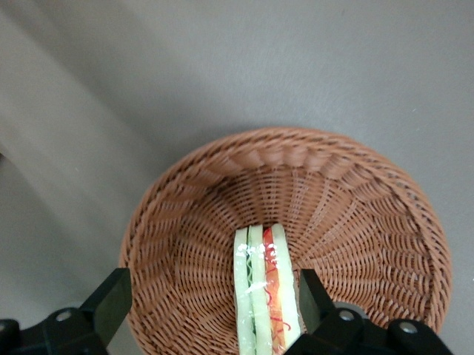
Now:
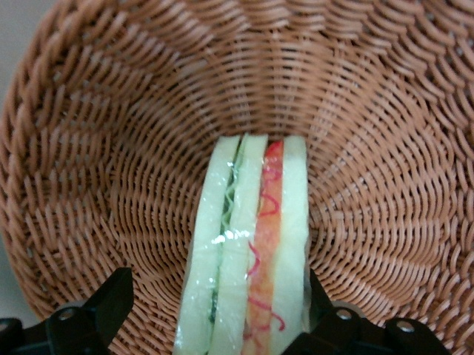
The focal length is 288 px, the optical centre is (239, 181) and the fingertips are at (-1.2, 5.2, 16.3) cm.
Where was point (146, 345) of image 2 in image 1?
out of view
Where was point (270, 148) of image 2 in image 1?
[265, 232]
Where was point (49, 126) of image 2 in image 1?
[146, 243]
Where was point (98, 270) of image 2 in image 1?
[174, 319]
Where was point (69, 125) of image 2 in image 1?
[154, 239]
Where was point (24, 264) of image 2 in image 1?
[138, 324]
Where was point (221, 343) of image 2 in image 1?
[262, 342]
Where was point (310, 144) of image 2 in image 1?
[289, 225]
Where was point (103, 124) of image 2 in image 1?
[169, 232]
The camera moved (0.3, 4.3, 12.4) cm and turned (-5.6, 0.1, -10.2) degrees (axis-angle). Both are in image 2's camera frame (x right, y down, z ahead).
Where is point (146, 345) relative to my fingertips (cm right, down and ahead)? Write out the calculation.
Same point in image 1: out of view, so can't triangulate
Depth ≈ 20.2 cm
Right of the camera = (x - centre x) * depth / focal length = (146 - 239) * 20.2 / 288 = -6.5 cm
Down from the camera = (y - centre y) * depth / focal length = (345 - 181) * 20.2 / 288 = 11.5 cm
Offset = (right, down, depth) - fingertips = (-6.5, 11.5, 20.2) - (-1.2, 5.2, 16.3) = (-5.3, 6.3, 3.9) cm
Between the fingers? no
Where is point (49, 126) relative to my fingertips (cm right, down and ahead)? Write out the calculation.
Same point in image 1: (146, 243)
Lens distortion: small
Corrected for the turn = (146, 243) rotated by (5.6, -0.1, 10.2) degrees = (140, 197)
Shift in x = 140 - 49 = 91 px
Pixels from centre = 140 - 239 = -99 px
Depth = (focal length * move right - pixels from centre * move ahead) / shift = (288 * 0.3 - (-99) * 12.4) / 91 = (86.4 - (-1227.6)) / 91 = 1314 / 91 = 14.4 cm
Right of the camera = (x - centre x) * depth / focal length = (49 - 239) * 14.4 / 288 = -9.5 cm
Down from the camera = (y - centre y) * depth / focal length = (126 - 181) * 14.4 / 288 = -2.8 cm
Offset = (right, down, depth) - fingertips = (-9.5, -2.8, 14.4) - (-1.2, 5.2, 16.3) = (-8.3, -8.0, -1.9) cm
Between the fingers? no
